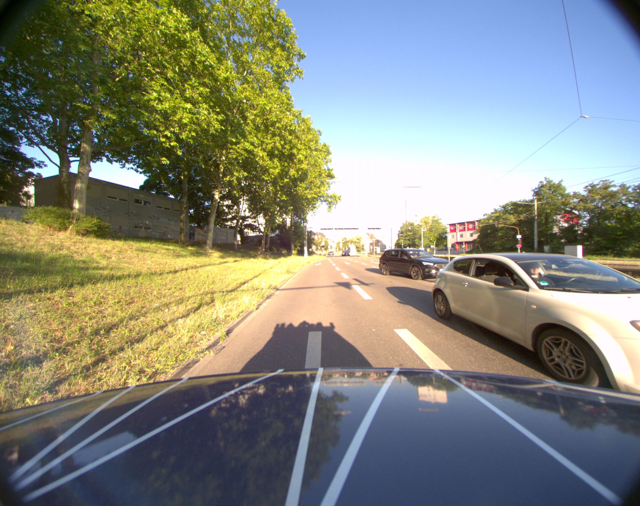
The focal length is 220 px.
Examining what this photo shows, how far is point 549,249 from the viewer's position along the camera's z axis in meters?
40.0

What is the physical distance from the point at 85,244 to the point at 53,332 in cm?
869

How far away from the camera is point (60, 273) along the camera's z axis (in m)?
6.22

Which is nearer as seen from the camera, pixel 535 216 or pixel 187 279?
pixel 187 279

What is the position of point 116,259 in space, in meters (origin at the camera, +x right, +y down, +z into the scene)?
(-8.79, 0.15, 9.65)

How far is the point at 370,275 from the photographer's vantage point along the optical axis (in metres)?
14.9

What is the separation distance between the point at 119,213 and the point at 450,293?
104ft

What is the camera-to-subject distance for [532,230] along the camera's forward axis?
1884 inches

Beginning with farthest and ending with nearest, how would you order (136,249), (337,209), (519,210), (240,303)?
(519,210) > (337,209) > (136,249) > (240,303)

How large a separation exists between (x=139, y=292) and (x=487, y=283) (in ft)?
29.3

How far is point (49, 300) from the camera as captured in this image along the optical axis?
4947mm

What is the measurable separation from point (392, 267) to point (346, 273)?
4237 millimetres

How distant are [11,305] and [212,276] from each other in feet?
22.9

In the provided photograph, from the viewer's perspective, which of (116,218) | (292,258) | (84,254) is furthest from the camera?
(292,258)

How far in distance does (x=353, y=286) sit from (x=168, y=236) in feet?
93.3

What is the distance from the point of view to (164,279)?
8837 mm

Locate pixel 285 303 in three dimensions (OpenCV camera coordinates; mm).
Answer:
(-1194, 1605, 7588)

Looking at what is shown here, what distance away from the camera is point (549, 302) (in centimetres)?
275

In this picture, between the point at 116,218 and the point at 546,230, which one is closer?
the point at 116,218

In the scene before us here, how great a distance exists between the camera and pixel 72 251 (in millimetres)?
8611

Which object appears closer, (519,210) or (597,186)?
(597,186)

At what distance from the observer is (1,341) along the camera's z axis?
11.3 ft

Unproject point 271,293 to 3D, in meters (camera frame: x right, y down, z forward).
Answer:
(-1.96, 1.46, 8.79)
